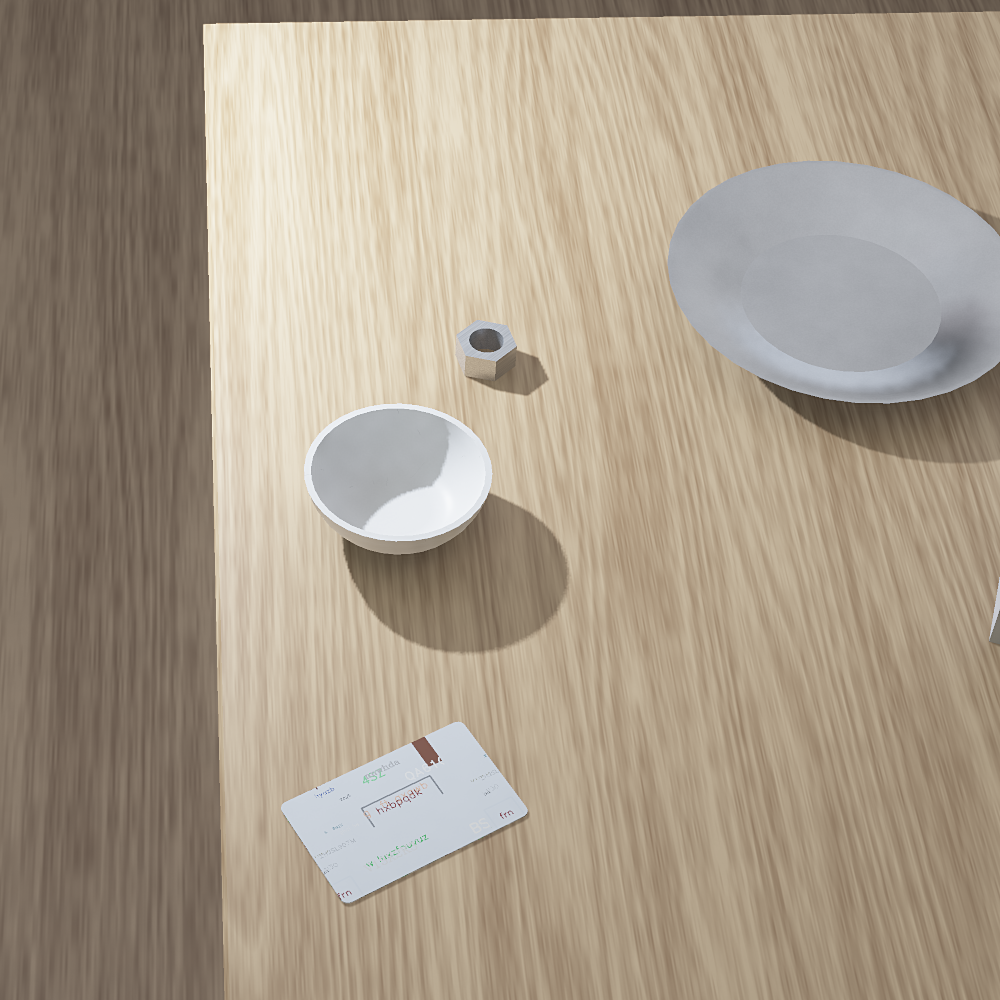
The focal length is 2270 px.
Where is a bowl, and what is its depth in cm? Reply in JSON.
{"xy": [397, 477], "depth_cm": 103.1}
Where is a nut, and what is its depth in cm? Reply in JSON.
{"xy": [485, 340], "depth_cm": 109.3}
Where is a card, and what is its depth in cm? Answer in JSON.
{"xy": [403, 811], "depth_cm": 91.3}
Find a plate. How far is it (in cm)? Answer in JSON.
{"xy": [841, 281], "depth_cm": 113.8}
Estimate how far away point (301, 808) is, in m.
0.911
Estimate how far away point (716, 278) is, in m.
1.125
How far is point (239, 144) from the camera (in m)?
1.191
